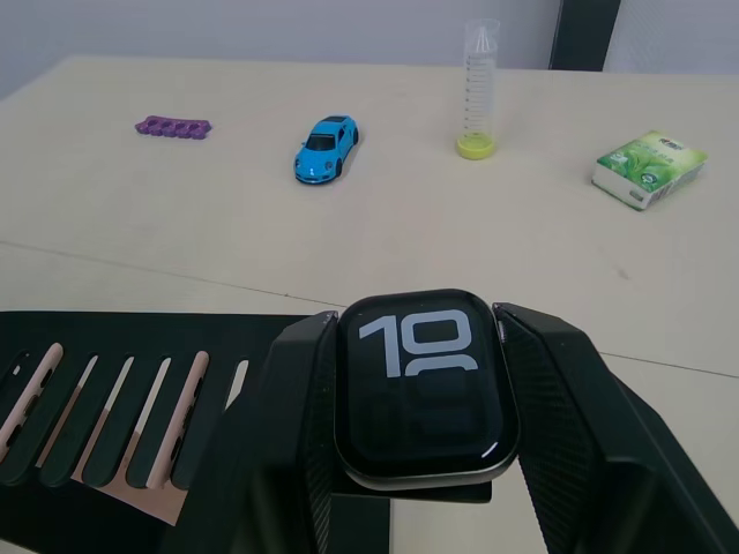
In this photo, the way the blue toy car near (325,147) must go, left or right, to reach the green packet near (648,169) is right.
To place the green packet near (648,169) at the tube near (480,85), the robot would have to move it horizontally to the left in the image.
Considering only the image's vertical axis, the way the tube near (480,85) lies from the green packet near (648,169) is up.
